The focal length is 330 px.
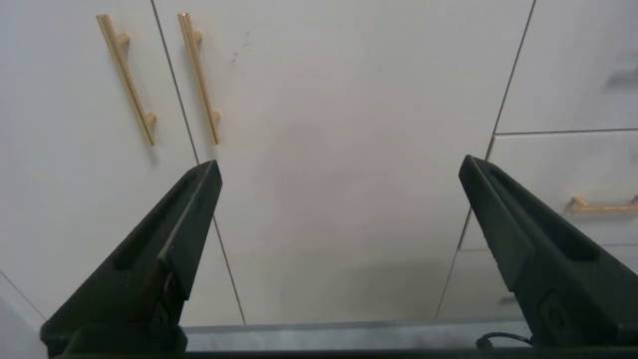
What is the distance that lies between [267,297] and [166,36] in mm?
499

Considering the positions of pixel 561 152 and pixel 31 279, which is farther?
pixel 31 279

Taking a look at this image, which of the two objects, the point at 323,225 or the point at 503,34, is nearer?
the point at 503,34

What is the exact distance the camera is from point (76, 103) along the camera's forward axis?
38.5 centimetres

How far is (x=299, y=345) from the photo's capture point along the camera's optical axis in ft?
2.603

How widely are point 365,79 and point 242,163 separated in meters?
0.198

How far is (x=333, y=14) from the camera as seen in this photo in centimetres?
33.3

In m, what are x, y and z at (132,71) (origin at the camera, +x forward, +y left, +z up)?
(0.363, 0.216, 0.128)

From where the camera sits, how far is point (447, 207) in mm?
509

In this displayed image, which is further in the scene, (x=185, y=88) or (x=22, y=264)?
(x=22, y=264)

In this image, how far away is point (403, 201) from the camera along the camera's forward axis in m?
0.499

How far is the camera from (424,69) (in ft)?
1.222

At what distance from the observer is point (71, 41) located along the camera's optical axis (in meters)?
0.341

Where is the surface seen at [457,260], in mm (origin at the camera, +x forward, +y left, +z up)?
(588, -248, -141)

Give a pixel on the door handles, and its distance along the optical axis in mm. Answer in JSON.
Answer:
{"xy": [126, 81], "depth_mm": 360}

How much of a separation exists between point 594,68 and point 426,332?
0.660 m

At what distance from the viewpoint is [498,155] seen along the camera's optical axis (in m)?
0.446

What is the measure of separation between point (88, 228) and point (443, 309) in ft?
2.278
